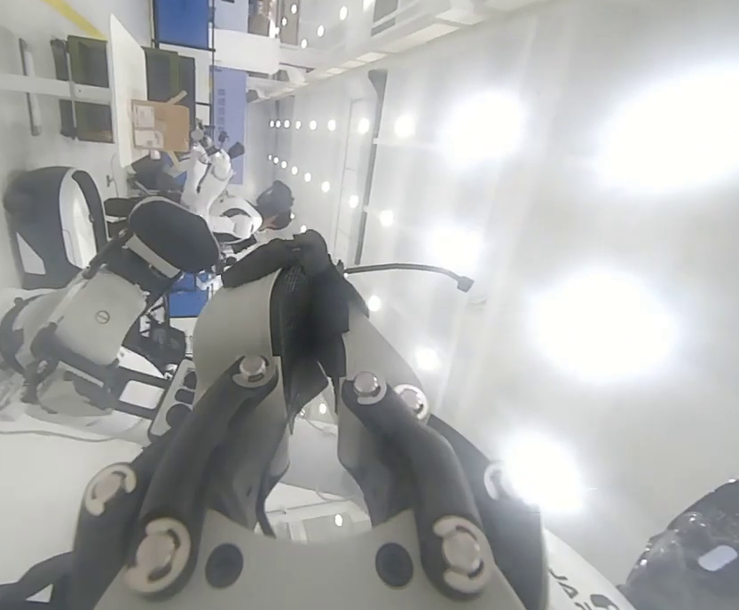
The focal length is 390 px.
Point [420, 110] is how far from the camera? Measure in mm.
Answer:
Roughly 5946 millimetres
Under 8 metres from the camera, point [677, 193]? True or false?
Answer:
True
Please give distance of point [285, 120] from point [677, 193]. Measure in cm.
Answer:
Roughly 582.5 centimetres
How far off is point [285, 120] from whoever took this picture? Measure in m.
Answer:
Roughly 6.964 metres
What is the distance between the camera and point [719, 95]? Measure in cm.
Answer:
Roughly 352.9 centimetres
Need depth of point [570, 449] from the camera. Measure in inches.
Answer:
Roughly 178.0 inches
